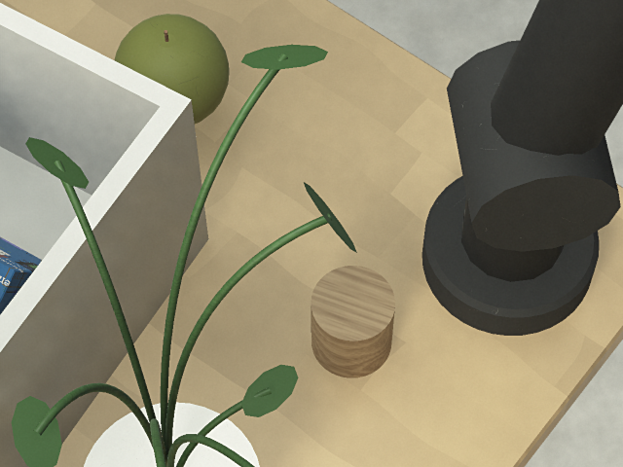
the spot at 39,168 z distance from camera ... 112 centimeters
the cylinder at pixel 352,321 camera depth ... 100 centimeters
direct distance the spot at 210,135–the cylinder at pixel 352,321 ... 21 centimeters
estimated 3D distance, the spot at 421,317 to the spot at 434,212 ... 7 centimeters
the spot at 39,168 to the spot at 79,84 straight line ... 15 centimeters
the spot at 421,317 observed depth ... 107 centimeters
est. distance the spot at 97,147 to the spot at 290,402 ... 21 centimeters
